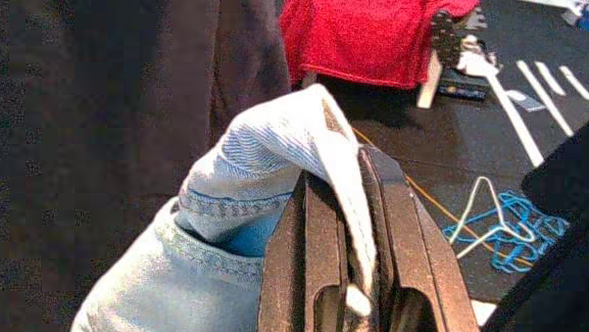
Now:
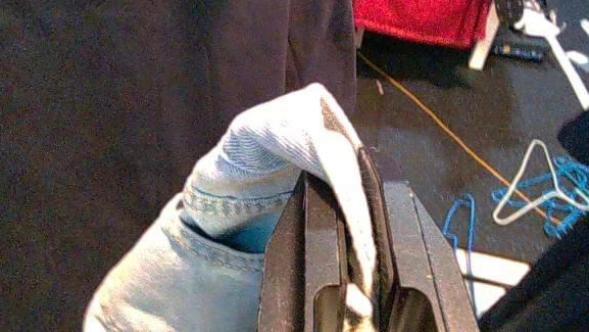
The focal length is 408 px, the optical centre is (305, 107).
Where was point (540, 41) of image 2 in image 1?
[481, 80]
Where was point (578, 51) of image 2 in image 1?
[516, 89]
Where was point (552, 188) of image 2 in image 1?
[498, 222]
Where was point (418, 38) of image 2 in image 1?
[366, 81]
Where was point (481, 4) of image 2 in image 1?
[423, 49]
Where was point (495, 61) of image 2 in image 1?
[441, 101]
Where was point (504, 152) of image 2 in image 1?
[452, 189]
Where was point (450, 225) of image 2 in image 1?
hidden
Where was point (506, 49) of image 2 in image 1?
[451, 89]
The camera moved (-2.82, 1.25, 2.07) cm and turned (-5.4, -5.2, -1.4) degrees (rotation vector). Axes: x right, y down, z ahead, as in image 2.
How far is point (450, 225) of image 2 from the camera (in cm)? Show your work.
In image 1: hidden, so can't triangulate
Depth by eye: about 93.4 cm
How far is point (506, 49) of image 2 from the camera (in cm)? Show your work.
In image 1: (451, 89)
Lens distortion: small
Without the rotation = (451, 89) rotated by (5.4, 5.2, 1.4) degrees = (497, 53)
Parallax in x = 497 - 506 = -9 px, too small to triangulate
Depth by eye: about 144.3 cm
